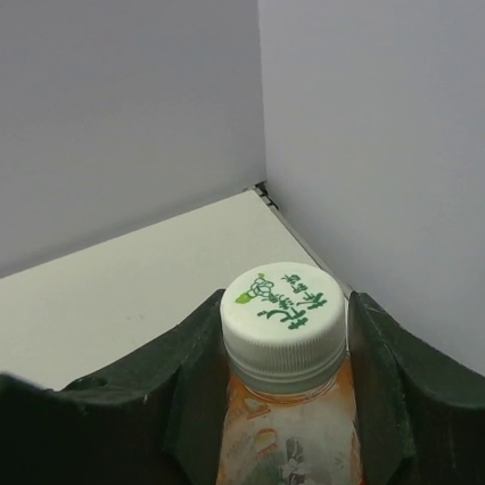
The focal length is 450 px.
Suppose the gripper picks items starting from the bottom of the frame and working up. Which of the white cap near (284, 320) or the small orange bottle near (288, 458) does it pick first?
Answer: the small orange bottle
If a printer prints this photo starting from its top edge, which of the small orange bottle near (288, 458) or the white cap near (284, 320) gets printed first?
Answer: the white cap
